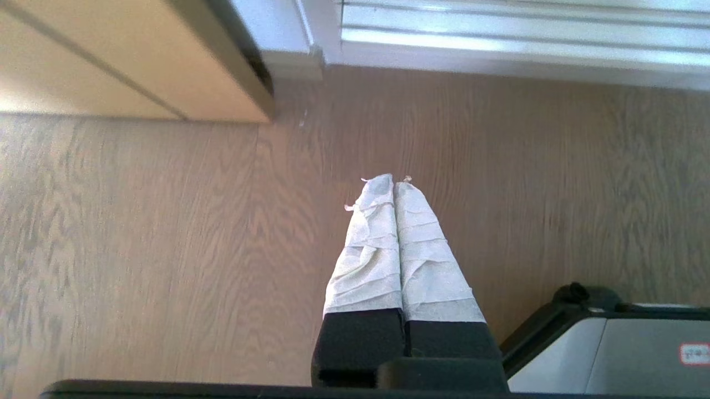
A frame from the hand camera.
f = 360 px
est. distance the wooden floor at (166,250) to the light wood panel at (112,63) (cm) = 33.5
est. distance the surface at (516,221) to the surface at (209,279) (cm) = 55.9
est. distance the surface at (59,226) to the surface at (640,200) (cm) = 106.0
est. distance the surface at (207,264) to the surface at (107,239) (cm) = 19.4
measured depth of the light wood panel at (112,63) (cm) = 44.1
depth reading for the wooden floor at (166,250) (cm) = 65.1
